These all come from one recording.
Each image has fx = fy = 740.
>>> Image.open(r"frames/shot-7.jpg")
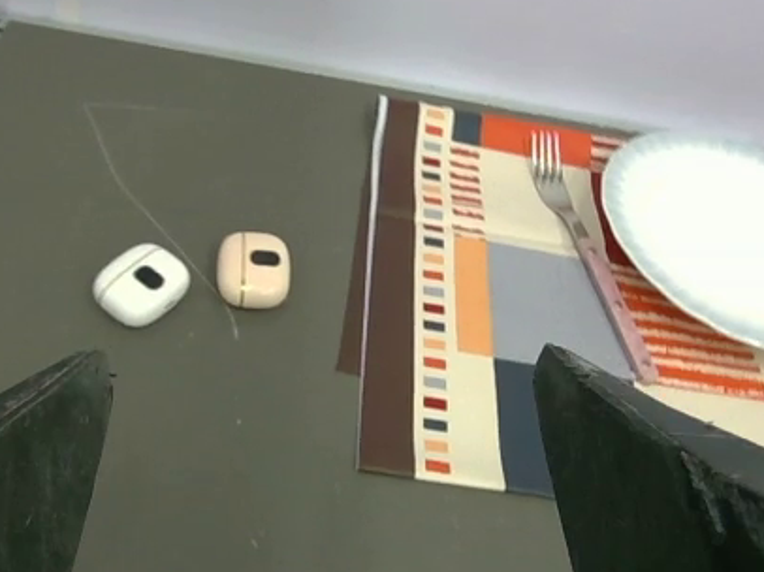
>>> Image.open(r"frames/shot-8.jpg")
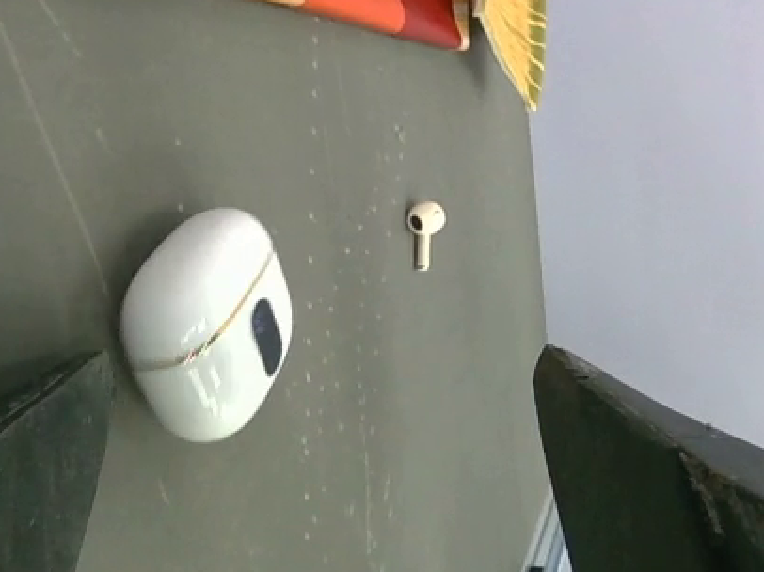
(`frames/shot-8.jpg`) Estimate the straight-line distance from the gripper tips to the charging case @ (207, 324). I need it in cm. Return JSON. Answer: {"answer_cm": 2.6}
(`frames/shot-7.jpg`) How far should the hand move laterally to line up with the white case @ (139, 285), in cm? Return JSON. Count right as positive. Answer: {"right_cm": -10.5}
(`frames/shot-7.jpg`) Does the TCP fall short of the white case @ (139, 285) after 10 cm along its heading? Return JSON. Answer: {"answer": true}
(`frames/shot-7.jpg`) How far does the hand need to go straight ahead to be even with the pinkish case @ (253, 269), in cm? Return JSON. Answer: {"answer_cm": 21.0}
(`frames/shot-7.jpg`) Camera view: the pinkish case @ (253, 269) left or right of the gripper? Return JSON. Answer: {"answer": "left"}
